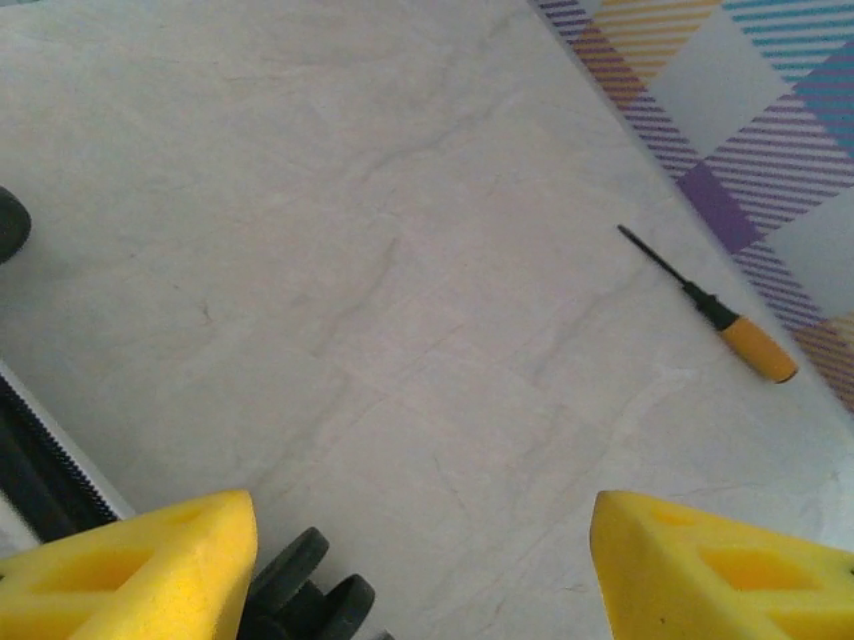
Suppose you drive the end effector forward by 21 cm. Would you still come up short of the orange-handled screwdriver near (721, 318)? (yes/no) Yes.
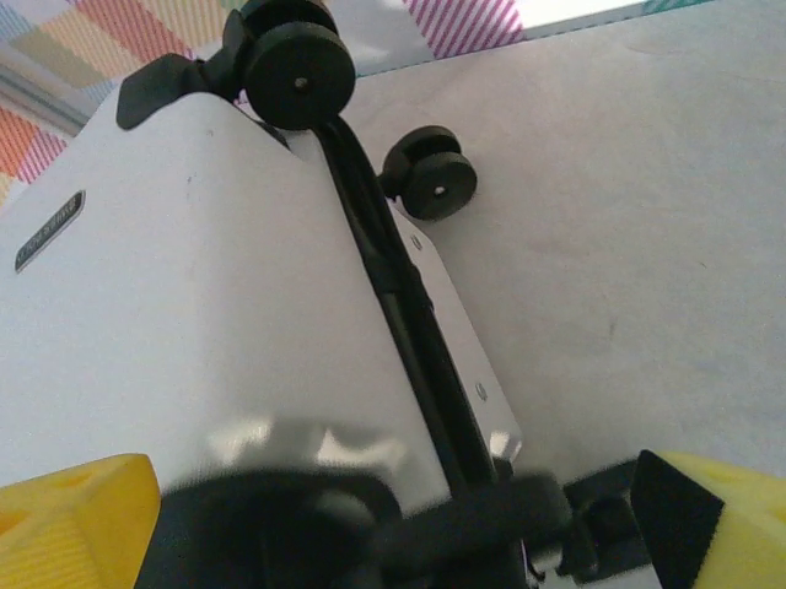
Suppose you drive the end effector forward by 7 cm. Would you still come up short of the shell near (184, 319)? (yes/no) No.
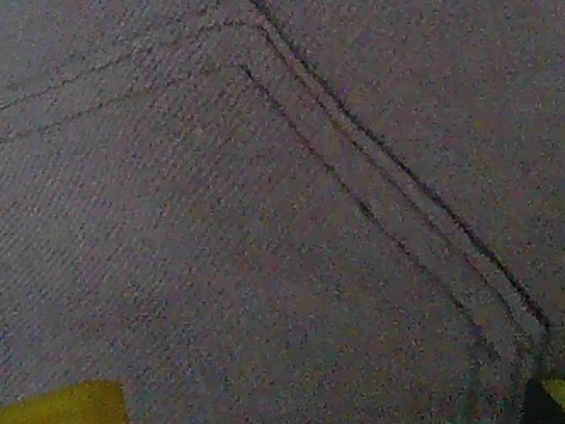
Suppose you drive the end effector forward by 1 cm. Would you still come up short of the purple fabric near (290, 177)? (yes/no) Yes.
